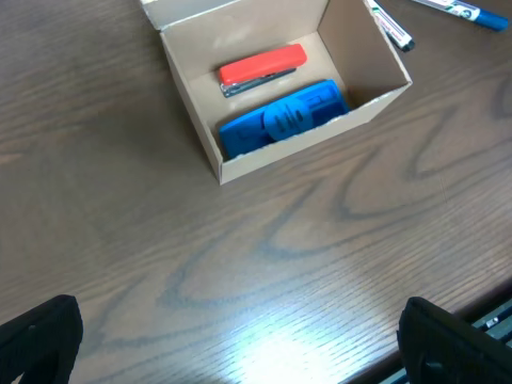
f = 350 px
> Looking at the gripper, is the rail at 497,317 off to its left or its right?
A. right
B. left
A
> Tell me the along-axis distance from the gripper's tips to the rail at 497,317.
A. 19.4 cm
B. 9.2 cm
A
